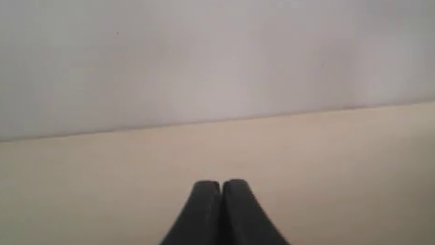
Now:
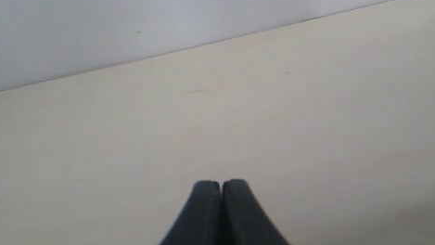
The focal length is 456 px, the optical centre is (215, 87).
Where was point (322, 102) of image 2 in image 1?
[368, 194]
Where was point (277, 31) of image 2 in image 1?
[326, 112]
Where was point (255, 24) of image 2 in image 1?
[305, 103]
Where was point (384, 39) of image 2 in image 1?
[434, 136]
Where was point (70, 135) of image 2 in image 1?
[119, 191]
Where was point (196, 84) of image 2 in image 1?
[243, 156]
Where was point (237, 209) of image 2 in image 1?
on the gripper
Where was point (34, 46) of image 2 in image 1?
[95, 98]
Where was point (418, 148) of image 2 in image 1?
out of view
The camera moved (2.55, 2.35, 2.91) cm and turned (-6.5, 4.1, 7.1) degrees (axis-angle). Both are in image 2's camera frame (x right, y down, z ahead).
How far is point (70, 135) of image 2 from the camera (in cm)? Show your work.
In image 1: (119, 191)
Lens distortion: small
With the camera's turn undone = (119, 191) rotated by (6.5, -4.1, -7.1) degrees = (97, 152)
Disparity in x = 97 - 70 = 27 px
Pixels from centre = 97 - 215 = -118 px
Depth = (focal length * move right - pixels from centre * move ahead) / disparity = (456 * 2.55 - (-118) * 2.91) / 27 = (1162.8 - (-343.38)) / 27 = 1506.18 / 27 = 55.8 cm
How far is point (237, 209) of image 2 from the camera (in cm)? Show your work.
In image 1: it moves with the camera, so can't triangulate
Depth by eye ≈ 9.9 cm
